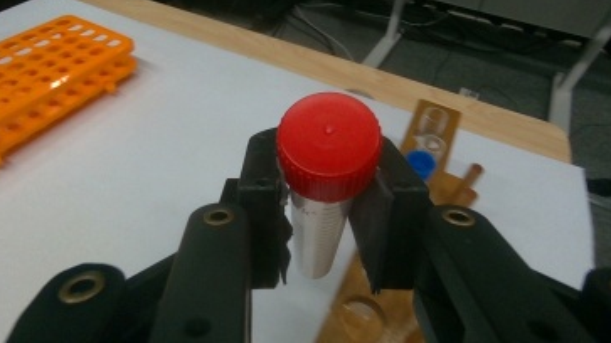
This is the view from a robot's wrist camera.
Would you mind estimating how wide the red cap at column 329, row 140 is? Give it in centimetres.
2.2 centimetres
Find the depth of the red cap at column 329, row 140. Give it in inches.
3.2 inches
